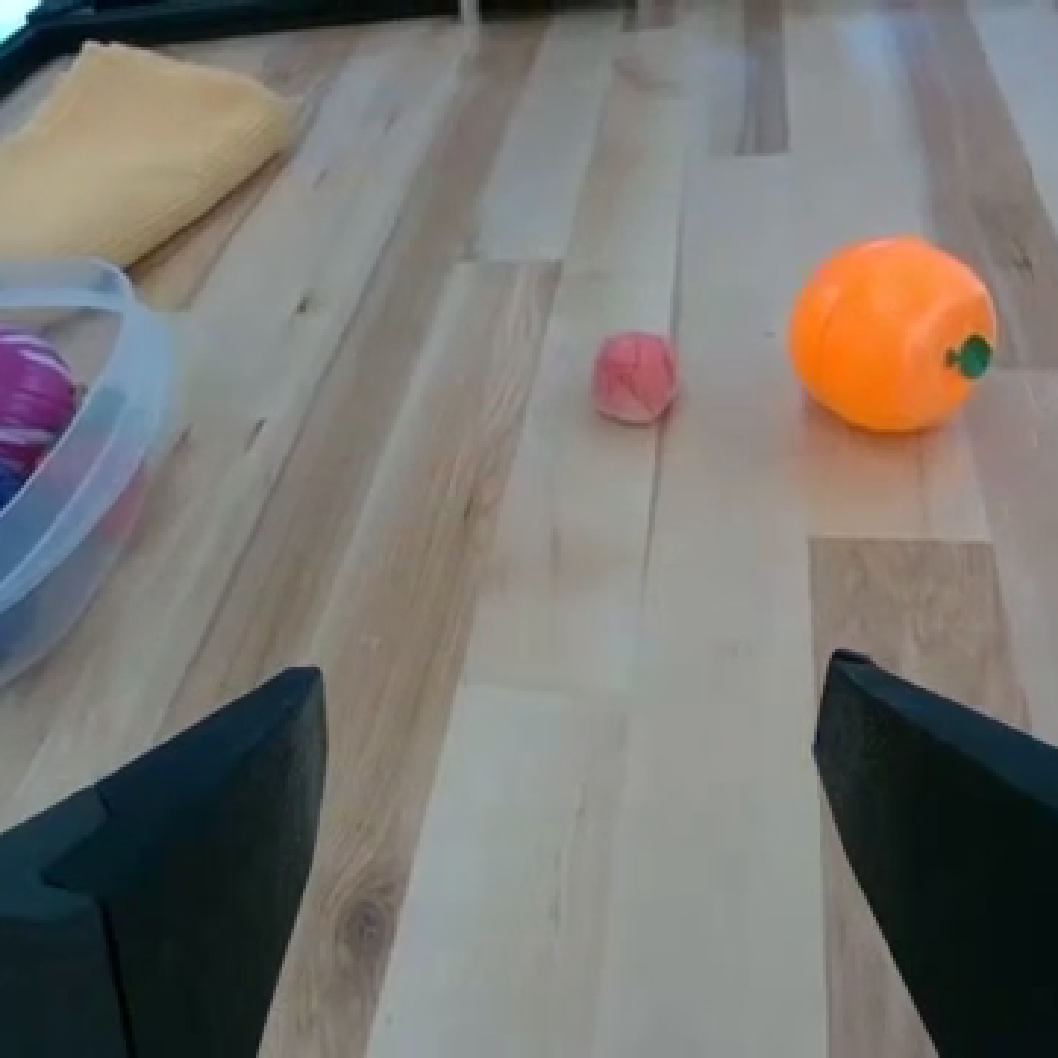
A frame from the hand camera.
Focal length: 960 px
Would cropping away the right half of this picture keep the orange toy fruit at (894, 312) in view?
no
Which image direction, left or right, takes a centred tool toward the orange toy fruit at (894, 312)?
right
